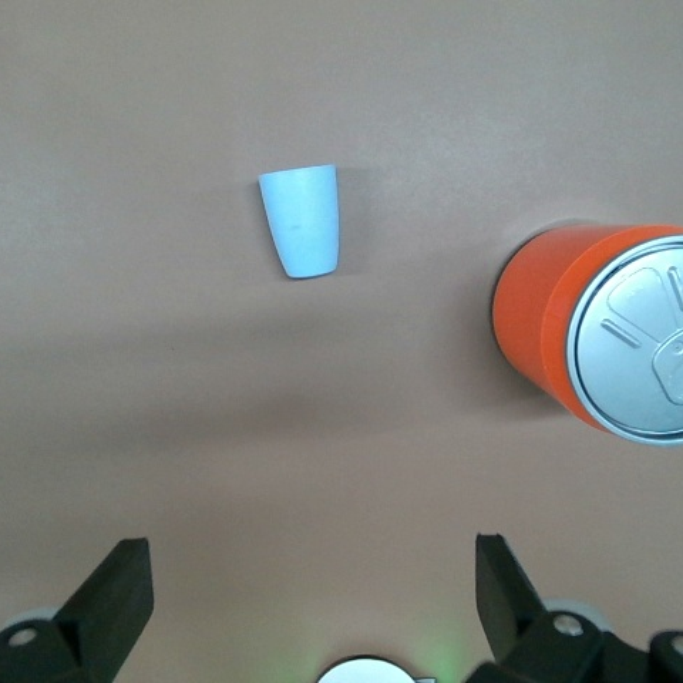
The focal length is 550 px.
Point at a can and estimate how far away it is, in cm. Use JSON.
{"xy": [646, 326], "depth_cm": 41.7}
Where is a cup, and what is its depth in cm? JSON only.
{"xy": [298, 195], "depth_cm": 52.1}
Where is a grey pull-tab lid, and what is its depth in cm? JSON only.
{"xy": [678, 326], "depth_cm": 41.6}
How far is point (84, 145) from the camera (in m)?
0.58
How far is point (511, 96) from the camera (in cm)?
56.8
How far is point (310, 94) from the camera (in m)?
0.57
